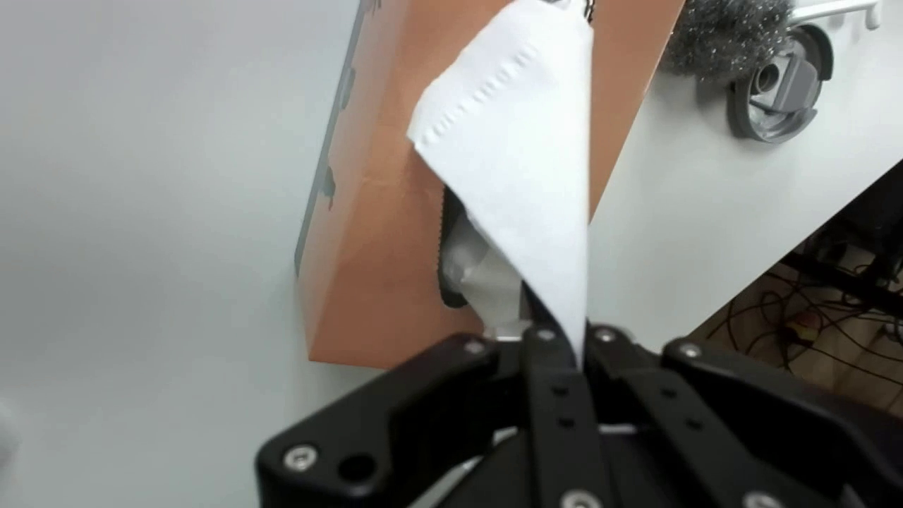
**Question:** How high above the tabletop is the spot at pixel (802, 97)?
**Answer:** 1.8cm

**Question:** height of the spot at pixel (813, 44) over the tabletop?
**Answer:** 1.7cm

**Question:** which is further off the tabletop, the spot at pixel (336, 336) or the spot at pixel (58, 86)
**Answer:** the spot at pixel (336, 336)

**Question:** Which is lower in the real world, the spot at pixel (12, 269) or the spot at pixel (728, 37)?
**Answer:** the spot at pixel (12, 269)

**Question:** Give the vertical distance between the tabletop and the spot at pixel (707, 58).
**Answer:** 5.2cm

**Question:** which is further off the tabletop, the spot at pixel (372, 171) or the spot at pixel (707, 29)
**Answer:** the spot at pixel (372, 171)

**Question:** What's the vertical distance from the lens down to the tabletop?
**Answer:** 32.6cm

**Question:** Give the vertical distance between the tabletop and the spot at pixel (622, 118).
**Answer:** 12.3cm

